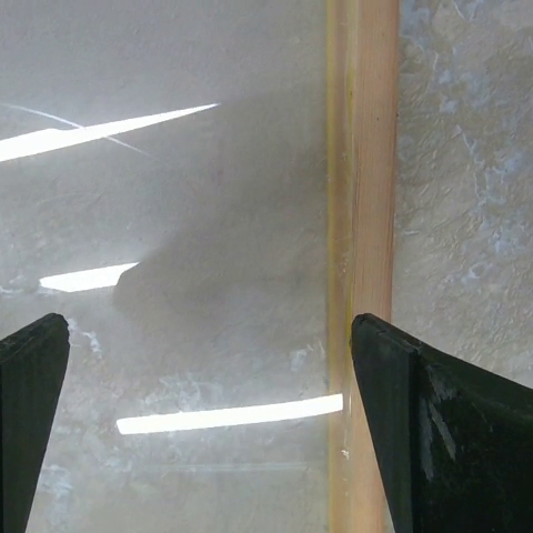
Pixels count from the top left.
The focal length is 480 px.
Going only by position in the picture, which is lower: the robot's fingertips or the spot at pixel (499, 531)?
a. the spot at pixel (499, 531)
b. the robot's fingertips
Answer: a. the spot at pixel (499, 531)
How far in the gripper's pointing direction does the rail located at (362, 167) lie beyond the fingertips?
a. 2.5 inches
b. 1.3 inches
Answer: a. 2.5 inches
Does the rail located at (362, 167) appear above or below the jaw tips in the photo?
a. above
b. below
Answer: a. above
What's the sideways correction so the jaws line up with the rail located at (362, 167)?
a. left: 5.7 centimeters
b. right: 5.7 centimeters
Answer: b. right: 5.7 centimeters
